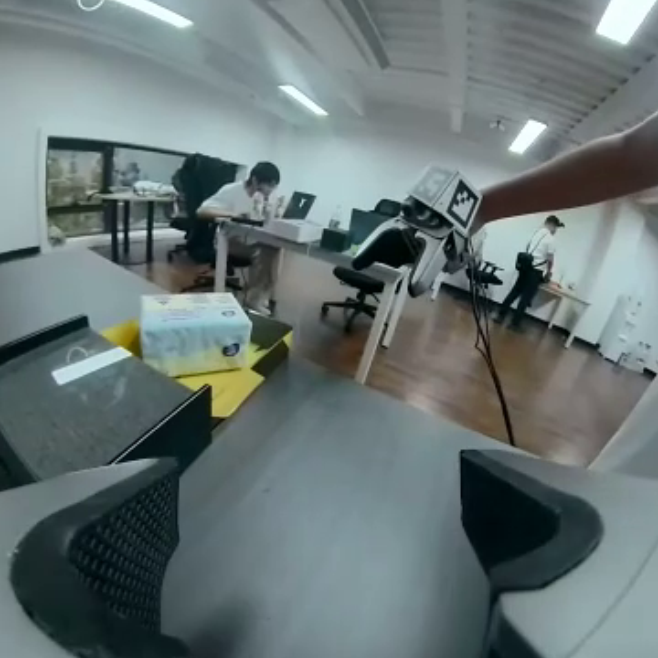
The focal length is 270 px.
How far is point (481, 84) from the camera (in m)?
2.267
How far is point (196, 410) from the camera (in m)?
0.221
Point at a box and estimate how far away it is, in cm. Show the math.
Pixel: (191, 333)
Opposite edges: (141, 336), (251, 332)
Size in pixels = √((251 − 141)² + (336 − 332)²) = 110 px
Physical size ≈ 13.2 cm
Depth = focal length × physical size / size in pixels = 270 × 13.2 / 110 = 32.4 cm
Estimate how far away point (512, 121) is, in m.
2.740
